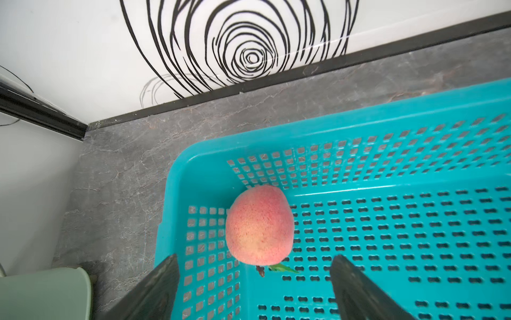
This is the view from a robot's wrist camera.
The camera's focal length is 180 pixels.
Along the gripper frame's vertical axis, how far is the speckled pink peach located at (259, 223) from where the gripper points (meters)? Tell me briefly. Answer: Move the gripper 0.025m down.
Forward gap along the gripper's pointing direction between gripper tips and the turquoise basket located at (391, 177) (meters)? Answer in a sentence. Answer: The forward offset of the turquoise basket located at (391, 177) from the gripper's fingertips along the gripper's pointing direction is 0.098m.
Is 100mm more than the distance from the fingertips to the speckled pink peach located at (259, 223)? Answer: Yes.
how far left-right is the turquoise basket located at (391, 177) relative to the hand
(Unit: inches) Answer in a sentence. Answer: To line the gripper up with the turquoise basket located at (391, 177), it needs to move 5.7in right.
